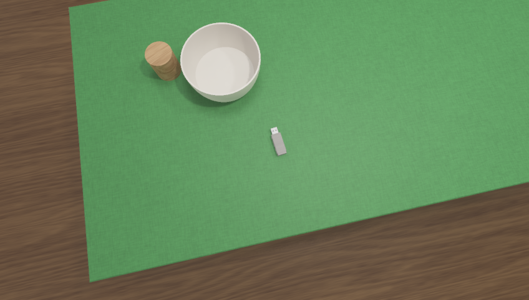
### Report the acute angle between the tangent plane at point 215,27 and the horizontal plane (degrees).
approx. 86°

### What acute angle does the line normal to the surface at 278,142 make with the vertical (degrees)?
approx. 0°

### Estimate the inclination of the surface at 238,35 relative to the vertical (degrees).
approx. 7°

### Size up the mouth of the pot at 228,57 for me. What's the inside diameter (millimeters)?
approx. 133 mm

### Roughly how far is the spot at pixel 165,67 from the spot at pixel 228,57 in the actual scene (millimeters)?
approx. 120 mm

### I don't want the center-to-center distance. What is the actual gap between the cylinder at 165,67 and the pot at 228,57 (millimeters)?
approx. 17 mm

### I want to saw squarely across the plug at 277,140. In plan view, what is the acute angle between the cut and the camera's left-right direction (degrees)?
approx. 19°

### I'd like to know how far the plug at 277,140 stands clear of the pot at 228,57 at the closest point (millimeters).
approx. 78 mm

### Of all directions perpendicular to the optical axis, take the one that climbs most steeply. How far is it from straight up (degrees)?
approx. 78°

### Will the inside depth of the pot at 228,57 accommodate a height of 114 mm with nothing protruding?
no

